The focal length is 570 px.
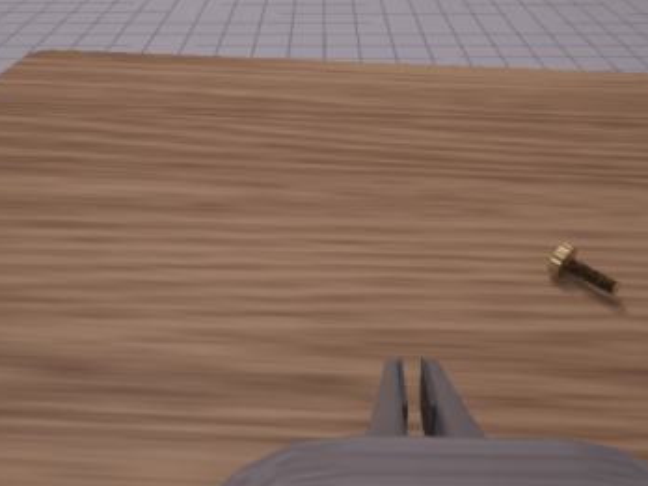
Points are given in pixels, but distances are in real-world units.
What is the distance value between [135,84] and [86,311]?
0.21 m

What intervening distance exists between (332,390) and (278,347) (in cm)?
2.7

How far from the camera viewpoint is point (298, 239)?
24.9 cm

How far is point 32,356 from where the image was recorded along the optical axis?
203mm

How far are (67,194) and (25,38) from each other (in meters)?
0.24

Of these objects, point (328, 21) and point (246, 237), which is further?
point (328, 21)

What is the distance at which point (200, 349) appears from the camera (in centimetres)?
20.2

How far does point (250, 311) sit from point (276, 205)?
0.227 feet

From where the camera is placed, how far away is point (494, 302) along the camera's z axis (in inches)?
8.40

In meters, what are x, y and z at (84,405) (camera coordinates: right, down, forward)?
(-0.074, 0.051, 0.186)

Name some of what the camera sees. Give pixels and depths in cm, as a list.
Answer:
- bolt [572,267]: 21.5 cm

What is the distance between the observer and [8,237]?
257 millimetres

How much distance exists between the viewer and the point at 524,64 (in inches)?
15.83

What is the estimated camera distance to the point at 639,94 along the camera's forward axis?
1.176 feet

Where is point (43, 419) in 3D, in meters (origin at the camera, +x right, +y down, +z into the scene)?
(-0.085, 0.054, 0.183)

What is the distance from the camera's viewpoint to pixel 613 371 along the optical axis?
18.5cm
